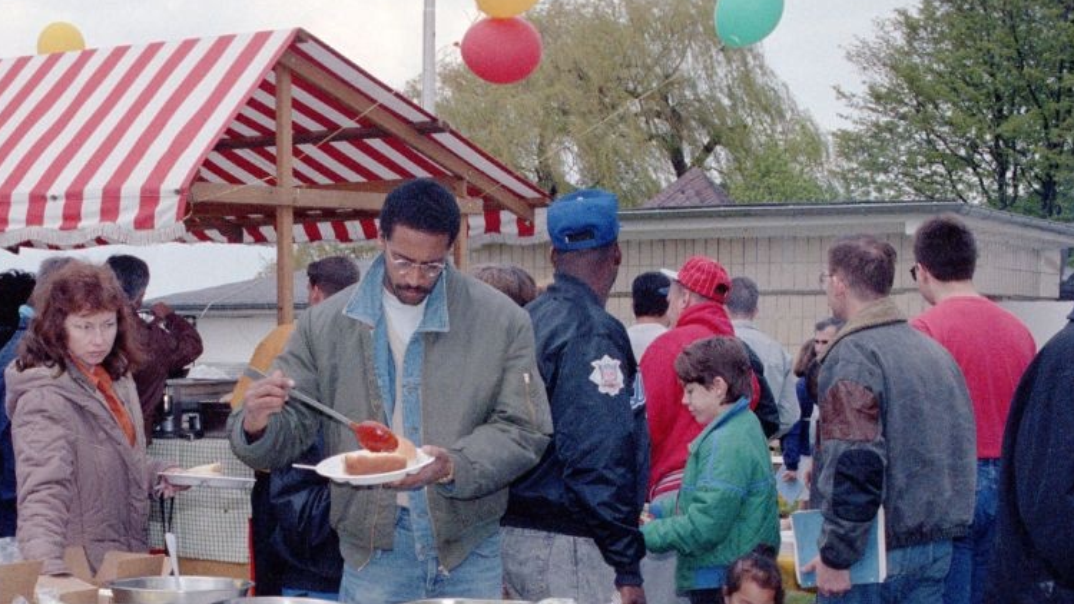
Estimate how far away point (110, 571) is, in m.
4.88
